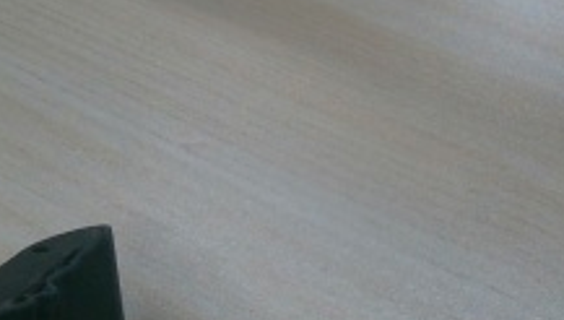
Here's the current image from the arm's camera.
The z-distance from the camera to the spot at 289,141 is 4.8 in.
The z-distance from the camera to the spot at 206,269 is 4.4 in.
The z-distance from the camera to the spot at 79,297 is 3.0 in.
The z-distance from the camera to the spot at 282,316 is 4.1 in.
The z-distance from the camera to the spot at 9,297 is 2.6 in.
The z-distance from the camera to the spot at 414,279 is 4.1 in.
